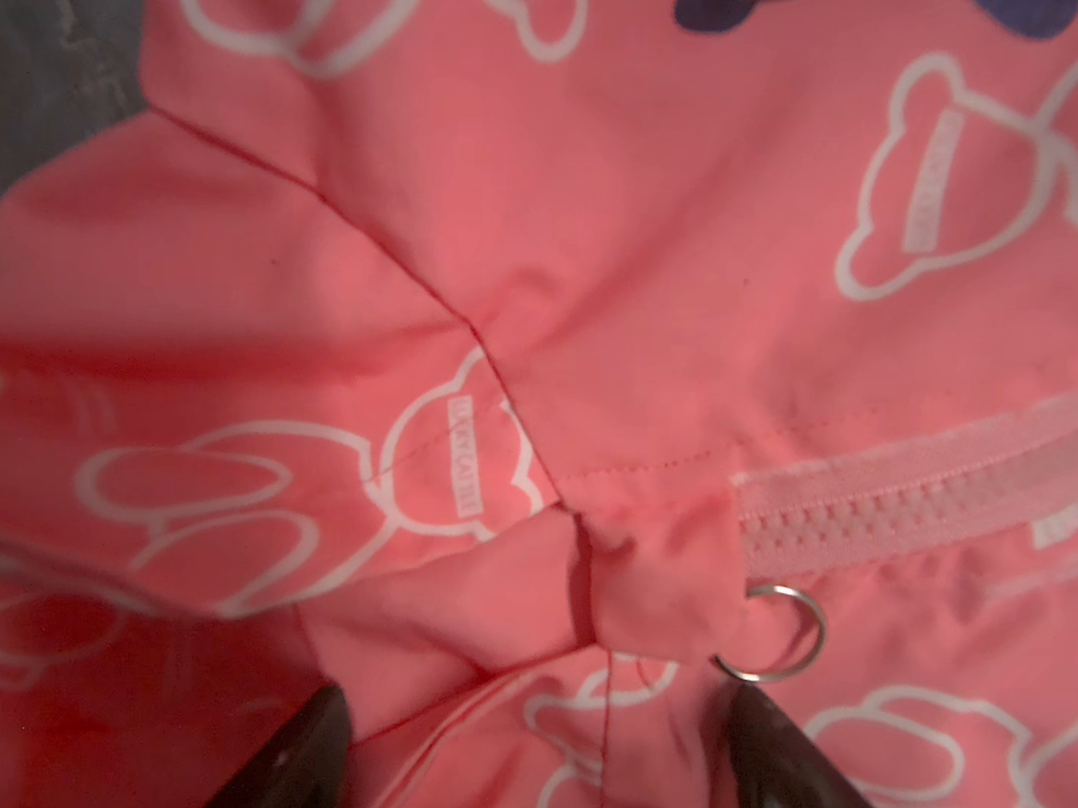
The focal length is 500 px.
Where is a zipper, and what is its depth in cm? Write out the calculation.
Pixel: (927, 492)
Endpoints: (983, 421), (1010, 527)
Apparent size = sqrt((1010 - 983)^2 + (527 - 421)^2) = 109 px
Real size: about 1.7 cm
Distance from the camera = focal length * real size / apparent size = 500 * 1.7 / 109 = 7.8 cm
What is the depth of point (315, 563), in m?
0.08
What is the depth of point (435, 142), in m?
0.07
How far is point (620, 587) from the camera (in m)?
0.08
